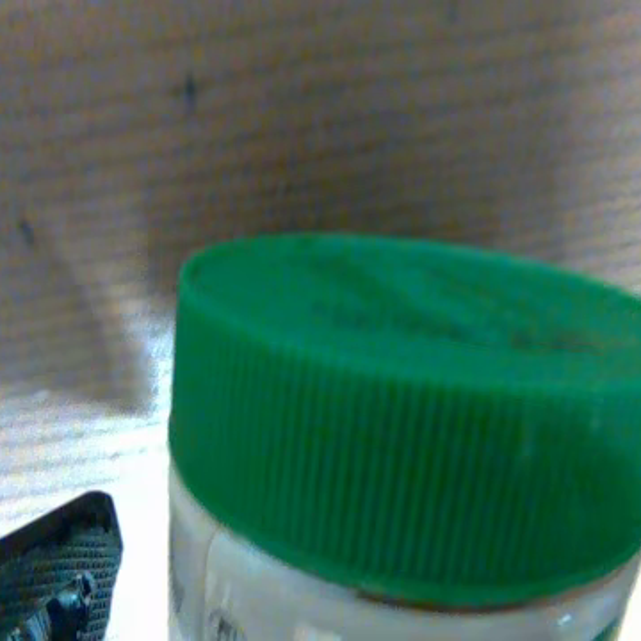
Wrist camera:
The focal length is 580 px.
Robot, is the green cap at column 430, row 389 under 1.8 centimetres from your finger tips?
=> Nope.
